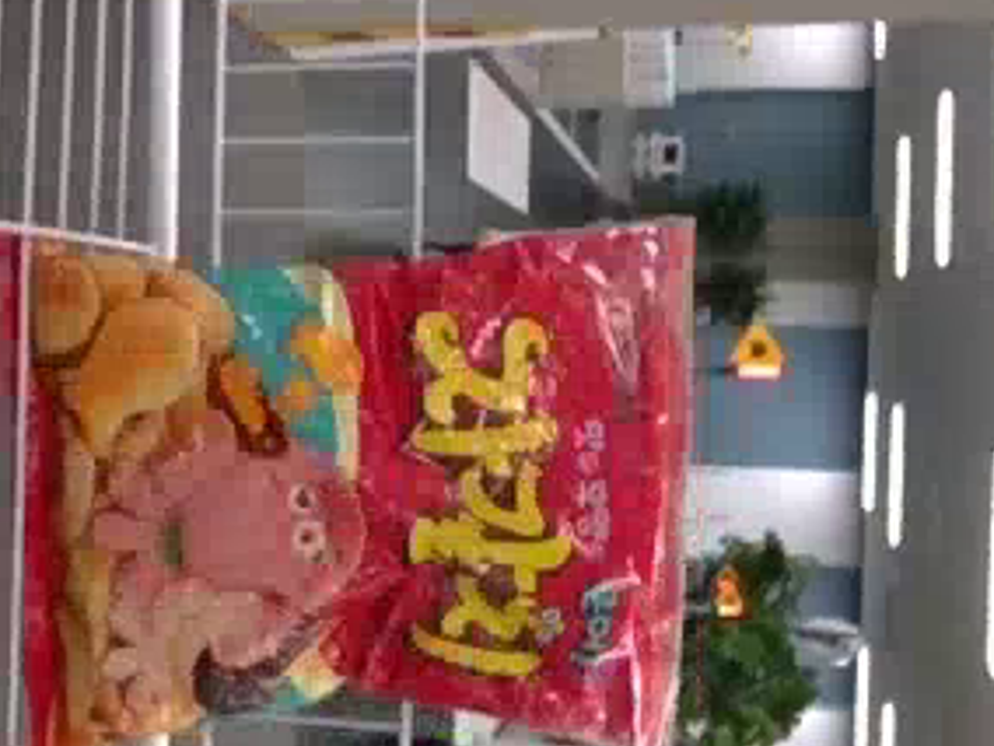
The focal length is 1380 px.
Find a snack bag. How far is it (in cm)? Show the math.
Pixel: (309, 478)
Edges: (27, 504), (681, 489)
Size in the image = √((681 - 27)² + (504 - 489)²) = 654 px
Actual size ≈ 20.5 cm
Distance = focal length · actual size / size in the image = 1380 · 20.5 / 654 = 43.3 cm
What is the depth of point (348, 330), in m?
0.426
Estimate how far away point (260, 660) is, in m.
0.420
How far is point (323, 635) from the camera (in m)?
0.435
